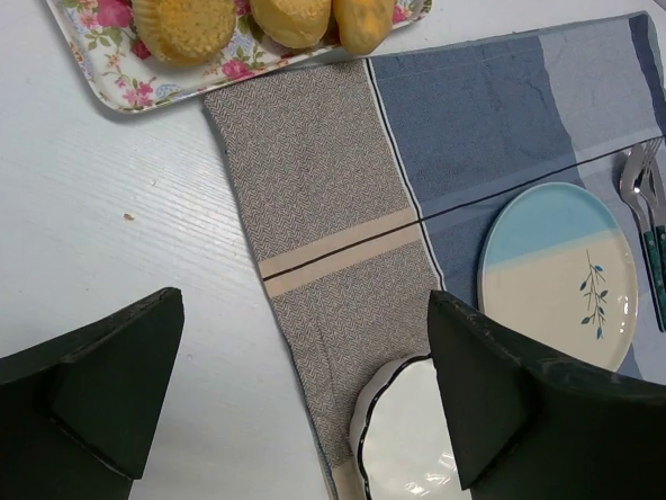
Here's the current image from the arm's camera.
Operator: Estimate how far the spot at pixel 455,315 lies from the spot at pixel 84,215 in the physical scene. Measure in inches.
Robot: 10.2 inches.
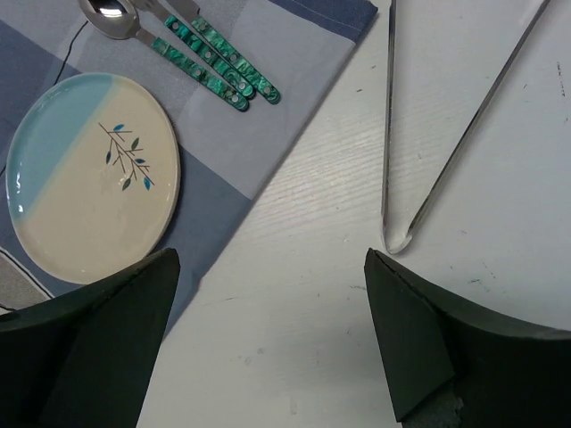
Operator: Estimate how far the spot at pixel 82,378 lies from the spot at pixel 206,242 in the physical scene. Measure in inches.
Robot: 9.2 inches.
